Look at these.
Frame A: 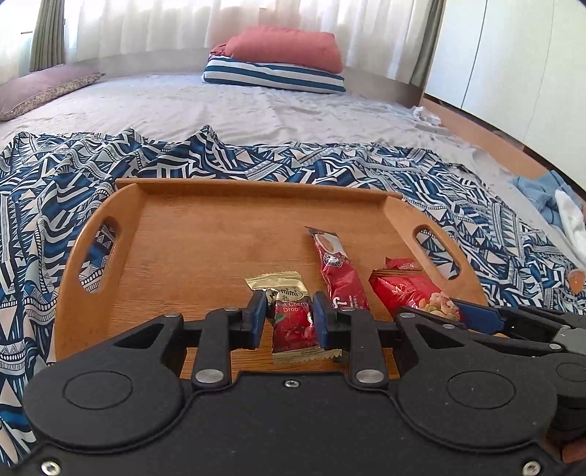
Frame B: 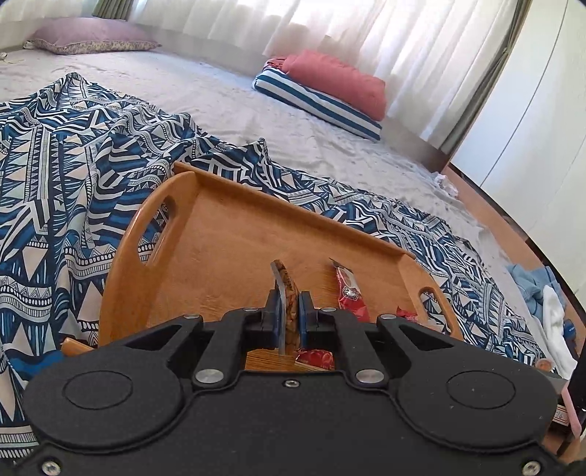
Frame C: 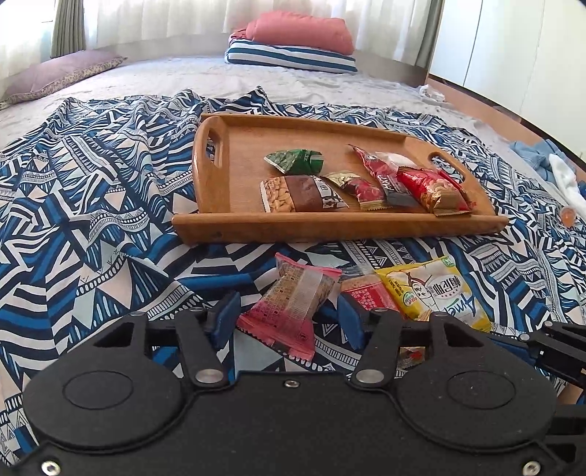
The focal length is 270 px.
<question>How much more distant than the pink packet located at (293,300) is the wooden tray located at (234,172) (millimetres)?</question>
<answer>123</answer>
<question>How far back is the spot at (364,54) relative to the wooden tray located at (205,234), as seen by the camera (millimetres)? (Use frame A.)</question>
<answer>1078</answer>
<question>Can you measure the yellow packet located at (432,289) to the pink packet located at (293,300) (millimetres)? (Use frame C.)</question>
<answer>105</answer>
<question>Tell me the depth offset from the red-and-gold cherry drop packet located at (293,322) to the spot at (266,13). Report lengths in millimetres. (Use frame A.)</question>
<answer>991</answer>
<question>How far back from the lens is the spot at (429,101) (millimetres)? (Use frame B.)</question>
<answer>1418</answer>
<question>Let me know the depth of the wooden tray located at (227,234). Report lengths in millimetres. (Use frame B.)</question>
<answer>273</answer>
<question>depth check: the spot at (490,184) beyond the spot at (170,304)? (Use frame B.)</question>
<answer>Yes.</answer>
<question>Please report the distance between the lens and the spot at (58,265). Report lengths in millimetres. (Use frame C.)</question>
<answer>149</answer>
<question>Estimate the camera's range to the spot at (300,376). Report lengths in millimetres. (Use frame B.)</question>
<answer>61</answer>
